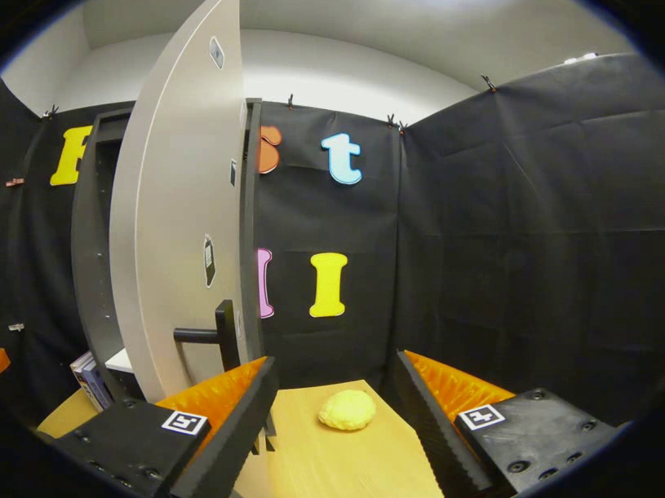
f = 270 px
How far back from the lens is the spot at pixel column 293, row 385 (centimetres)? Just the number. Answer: 27.0
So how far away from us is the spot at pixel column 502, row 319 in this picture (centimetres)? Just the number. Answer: 17.5
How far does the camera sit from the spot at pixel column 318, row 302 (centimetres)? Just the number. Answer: 27.5
